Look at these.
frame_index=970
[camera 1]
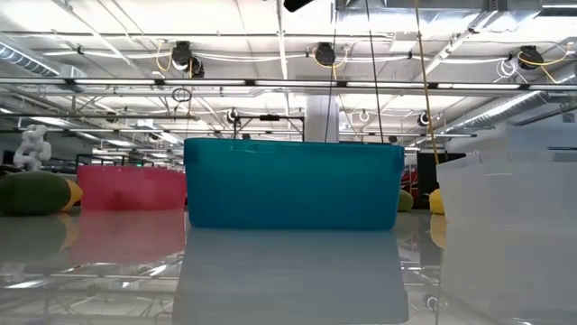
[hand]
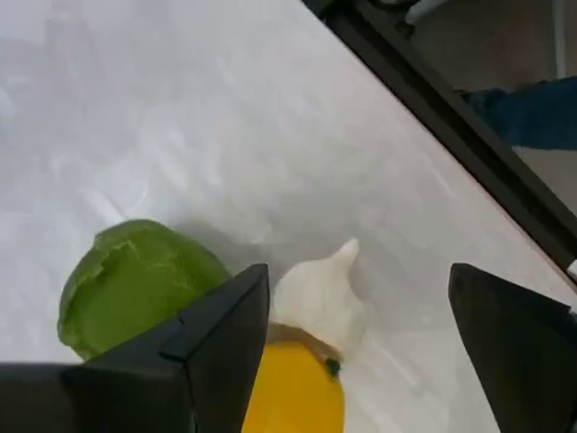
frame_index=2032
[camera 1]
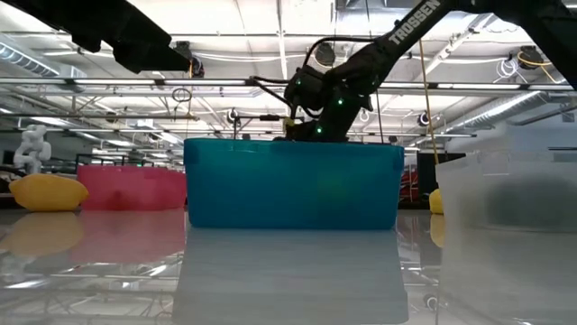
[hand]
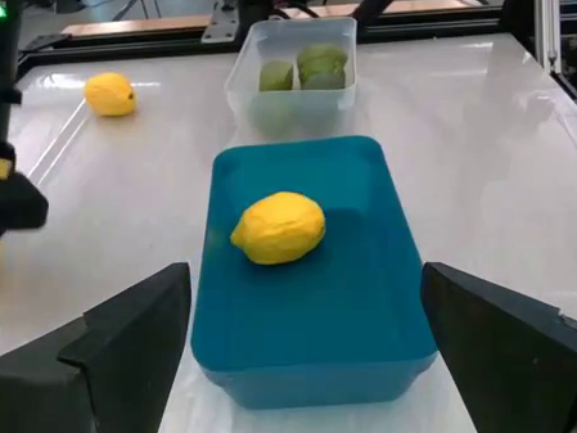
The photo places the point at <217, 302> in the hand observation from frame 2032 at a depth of 10.5 inches.
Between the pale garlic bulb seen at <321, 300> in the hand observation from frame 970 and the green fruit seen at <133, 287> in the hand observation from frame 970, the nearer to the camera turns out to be the green fruit.
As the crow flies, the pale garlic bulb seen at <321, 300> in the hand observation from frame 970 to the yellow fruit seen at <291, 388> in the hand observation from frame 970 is 1.3 inches.
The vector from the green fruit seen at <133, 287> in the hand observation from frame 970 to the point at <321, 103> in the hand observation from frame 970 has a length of 3.8 inches.
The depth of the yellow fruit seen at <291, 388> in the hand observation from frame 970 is 5.1 inches.
